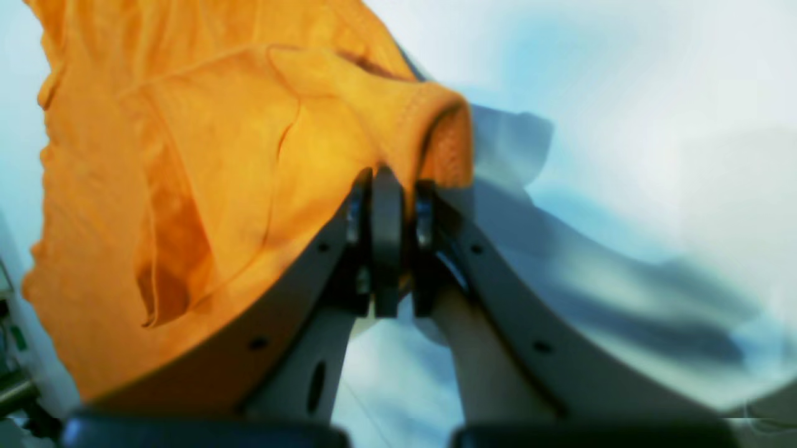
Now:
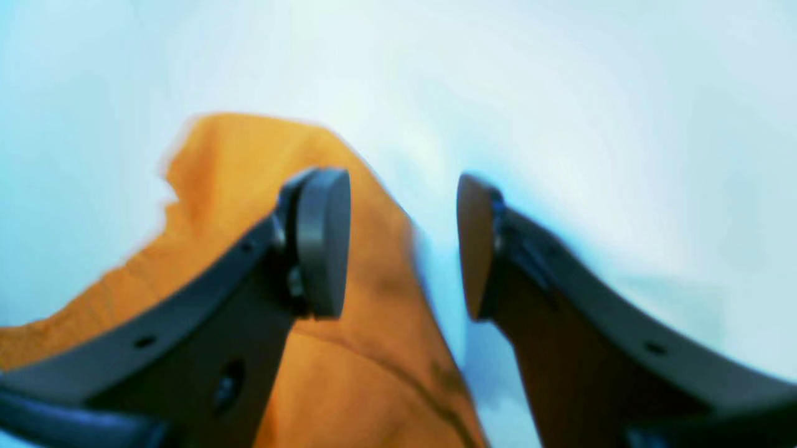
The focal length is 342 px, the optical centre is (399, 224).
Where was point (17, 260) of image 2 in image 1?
[22, 225]
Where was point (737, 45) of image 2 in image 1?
out of view
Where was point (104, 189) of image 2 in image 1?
[31, 109]
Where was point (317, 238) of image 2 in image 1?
moved
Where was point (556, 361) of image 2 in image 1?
on the gripper
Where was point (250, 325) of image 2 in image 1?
on the gripper
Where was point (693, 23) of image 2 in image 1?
out of view
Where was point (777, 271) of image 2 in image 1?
out of view
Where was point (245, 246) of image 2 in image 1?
on the gripper
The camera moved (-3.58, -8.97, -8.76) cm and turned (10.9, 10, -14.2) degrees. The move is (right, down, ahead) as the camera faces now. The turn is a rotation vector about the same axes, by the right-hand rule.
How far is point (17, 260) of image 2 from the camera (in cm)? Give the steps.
Match in image 1: (22, 225)
Lens distortion: too large to triangulate
Depth ≈ 39.4 cm
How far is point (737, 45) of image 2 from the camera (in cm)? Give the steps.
Match in image 1: out of view, so can't triangulate
Depth ≈ 15.5 cm
